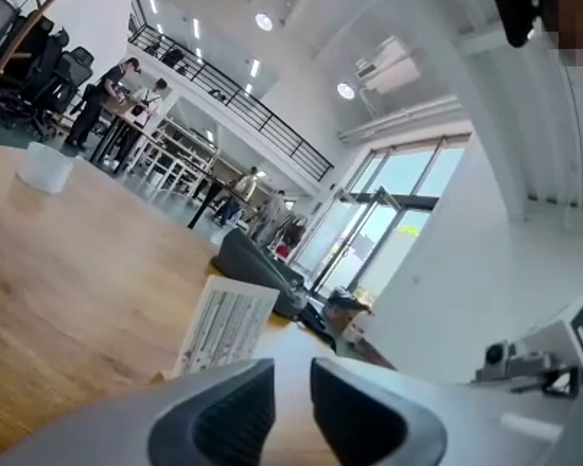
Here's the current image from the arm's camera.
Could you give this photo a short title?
Tilted view of a busy workshop

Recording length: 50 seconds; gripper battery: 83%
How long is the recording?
50 seconds

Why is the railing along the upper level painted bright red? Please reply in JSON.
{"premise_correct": false, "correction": "The railing along the upper level is black, not bright red."}

Which is at a greater distance from the camera, the card @ (228, 323) or pixel (325, 302)?
pixel (325, 302)

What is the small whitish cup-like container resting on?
It is resting on the wooden tabletop.

